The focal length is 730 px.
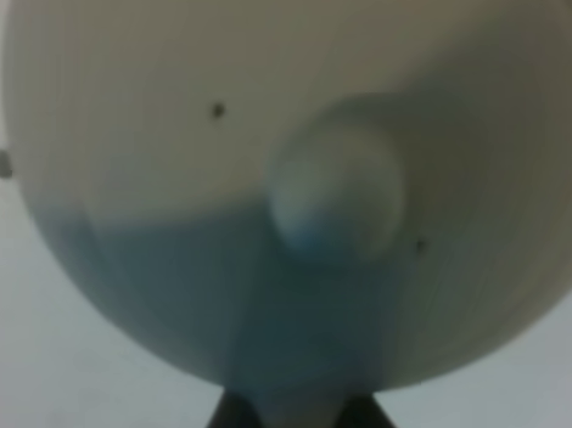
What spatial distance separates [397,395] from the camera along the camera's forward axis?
0.175m

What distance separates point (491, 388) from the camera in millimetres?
172

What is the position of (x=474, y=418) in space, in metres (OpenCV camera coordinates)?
(0.045, 0.049, 0.176)

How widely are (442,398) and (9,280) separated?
0.106 m

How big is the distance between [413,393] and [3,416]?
105 millimetres

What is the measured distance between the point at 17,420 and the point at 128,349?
40mm

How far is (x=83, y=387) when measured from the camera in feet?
0.599

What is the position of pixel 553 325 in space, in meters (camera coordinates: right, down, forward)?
(0.059, 0.025, 0.164)

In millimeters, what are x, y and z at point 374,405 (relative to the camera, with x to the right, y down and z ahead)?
(13, 28, 106)

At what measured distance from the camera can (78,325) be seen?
6.91 inches

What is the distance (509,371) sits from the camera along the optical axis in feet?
0.557

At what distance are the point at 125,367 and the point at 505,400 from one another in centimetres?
9.1

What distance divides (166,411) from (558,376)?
0.308ft

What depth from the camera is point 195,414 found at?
0.182 m

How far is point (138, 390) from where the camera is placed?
18.1 cm

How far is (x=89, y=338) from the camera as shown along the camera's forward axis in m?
0.177

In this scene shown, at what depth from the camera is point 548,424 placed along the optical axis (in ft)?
0.572
